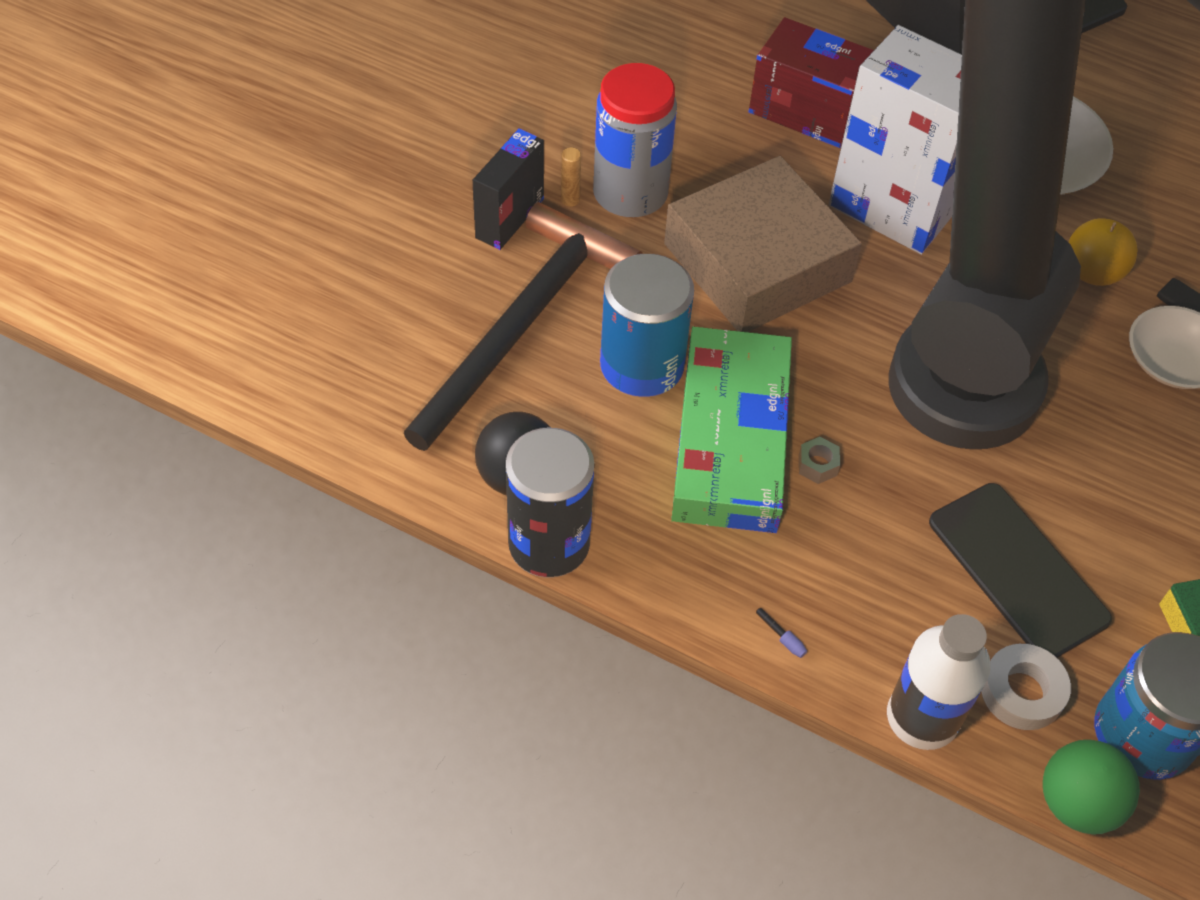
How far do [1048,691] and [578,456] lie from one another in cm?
39.8

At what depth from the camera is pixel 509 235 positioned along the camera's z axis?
4.635 ft

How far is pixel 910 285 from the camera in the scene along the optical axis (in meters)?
1.403

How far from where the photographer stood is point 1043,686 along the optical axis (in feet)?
3.852

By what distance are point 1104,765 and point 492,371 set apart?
1.949 ft

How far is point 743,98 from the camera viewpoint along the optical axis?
60.42 inches

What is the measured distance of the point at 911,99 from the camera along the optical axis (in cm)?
130.3

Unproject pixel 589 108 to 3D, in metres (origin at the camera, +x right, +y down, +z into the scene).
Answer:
(-0.010, -0.340, 1.519)

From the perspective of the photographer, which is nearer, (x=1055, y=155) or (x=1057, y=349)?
(x=1055, y=155)

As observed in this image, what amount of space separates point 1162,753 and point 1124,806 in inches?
2.18

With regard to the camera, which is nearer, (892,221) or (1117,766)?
(1117,766)

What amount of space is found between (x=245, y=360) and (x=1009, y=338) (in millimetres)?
644

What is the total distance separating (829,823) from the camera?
5.810 feet

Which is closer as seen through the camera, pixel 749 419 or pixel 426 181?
pixel 749 419

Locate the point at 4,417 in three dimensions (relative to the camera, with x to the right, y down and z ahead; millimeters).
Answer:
(-801, -44, 2051)

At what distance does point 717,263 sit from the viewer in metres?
1.342

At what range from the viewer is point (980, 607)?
1216 mm

